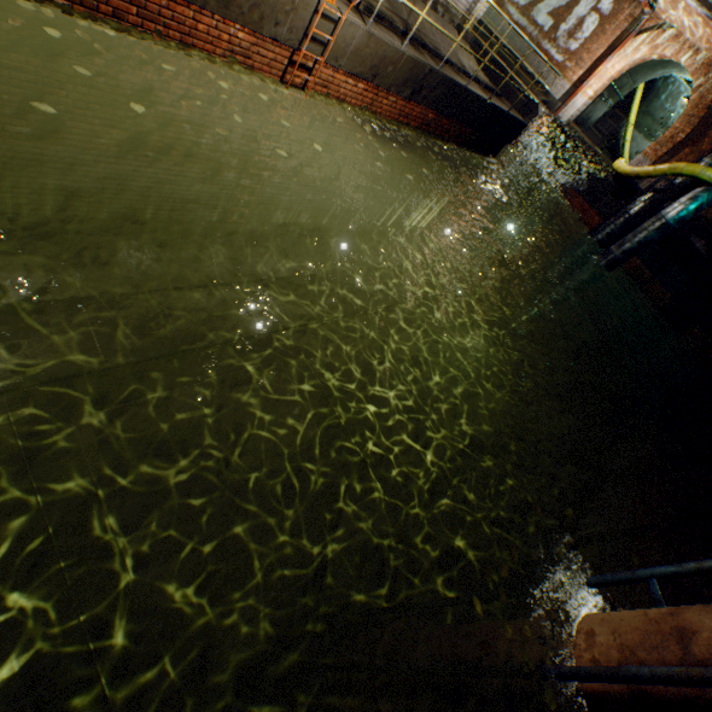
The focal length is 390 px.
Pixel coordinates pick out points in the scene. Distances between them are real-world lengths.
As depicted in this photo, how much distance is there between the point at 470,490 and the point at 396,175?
26.9 ft

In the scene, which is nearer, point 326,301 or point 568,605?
point 568,605

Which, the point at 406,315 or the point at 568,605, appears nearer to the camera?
the point at 568,605

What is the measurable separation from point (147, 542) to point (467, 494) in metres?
6.70

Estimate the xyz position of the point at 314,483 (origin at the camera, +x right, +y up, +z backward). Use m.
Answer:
(-0.79, -2.42, -7.44)

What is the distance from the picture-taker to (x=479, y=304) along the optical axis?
50.8 feet

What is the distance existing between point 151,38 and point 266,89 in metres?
1.84

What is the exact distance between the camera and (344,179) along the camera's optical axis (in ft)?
29.8

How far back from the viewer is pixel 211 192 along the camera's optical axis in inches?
287

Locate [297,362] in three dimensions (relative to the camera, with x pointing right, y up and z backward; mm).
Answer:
(-1288, -136, -8524)

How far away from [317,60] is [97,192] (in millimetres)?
4100

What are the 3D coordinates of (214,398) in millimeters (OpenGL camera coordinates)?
(-2619, -783, -7152)

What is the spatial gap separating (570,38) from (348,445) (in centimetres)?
1916

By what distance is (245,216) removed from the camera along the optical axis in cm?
838

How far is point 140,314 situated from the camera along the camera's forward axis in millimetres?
6810

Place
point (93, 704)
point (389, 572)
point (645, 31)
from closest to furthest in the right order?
1. point (93, 704)
2. point (389, 572)
3. point (645, 31)

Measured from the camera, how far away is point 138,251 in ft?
22.9

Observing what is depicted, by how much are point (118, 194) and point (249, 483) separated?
531 centimetres

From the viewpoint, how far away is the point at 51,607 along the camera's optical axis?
179 inches

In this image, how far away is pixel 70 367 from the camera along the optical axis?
19.1 feet

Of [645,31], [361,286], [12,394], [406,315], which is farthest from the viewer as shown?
[645,31]

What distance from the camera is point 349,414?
338 inches

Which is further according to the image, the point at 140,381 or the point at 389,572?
the point at 389,572
